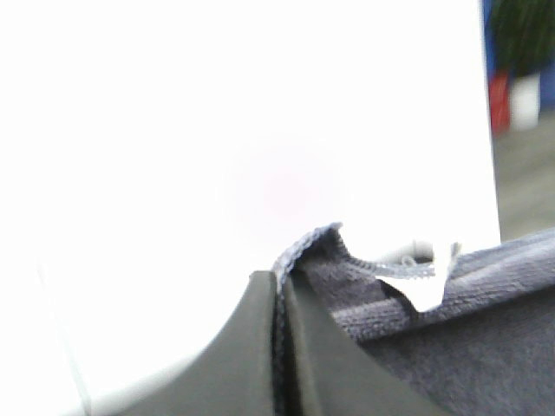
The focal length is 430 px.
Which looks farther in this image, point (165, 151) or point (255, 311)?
point (165, 151)

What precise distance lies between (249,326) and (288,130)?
45.0 centimetres

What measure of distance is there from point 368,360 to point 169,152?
426mm

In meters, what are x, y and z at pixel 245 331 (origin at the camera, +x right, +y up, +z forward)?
(-0.006, -0.028, 0.084)

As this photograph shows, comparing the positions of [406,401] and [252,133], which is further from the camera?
[252,133]

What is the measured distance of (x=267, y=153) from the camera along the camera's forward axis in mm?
520

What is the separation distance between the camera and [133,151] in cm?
46.0

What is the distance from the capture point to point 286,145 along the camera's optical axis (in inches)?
20.77

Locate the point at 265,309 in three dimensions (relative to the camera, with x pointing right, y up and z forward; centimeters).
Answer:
(-0.2, -2.6, 9.3)

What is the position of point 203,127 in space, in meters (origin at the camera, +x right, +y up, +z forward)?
(-0.082, 0.069, 0.482)

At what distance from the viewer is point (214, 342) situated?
81 millimetres

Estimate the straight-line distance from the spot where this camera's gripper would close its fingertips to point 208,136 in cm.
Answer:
38.5

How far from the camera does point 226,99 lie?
19.14 inches

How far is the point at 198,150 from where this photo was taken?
19.12 inches

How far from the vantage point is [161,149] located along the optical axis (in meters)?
0.470

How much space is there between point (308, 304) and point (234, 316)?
0.017 m

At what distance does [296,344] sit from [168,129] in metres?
0.416

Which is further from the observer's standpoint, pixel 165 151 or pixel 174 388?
pixel 165 151

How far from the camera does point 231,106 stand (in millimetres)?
490

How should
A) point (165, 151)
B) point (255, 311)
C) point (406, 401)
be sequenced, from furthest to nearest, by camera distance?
1. point (165, 151)
2. point (255, 311)
3. point (406, 401)

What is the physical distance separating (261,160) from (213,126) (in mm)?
72

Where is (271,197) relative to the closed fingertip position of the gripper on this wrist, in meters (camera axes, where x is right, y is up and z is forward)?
(-0.005, 0.022, 0.415)

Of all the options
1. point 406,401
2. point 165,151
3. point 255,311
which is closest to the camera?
point 406,401

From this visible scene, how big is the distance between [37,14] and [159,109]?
0.139 metres

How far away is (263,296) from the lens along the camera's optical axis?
3.88 inches

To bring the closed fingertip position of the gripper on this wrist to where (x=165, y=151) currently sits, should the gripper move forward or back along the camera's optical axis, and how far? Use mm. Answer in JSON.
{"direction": "forward", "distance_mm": 351}
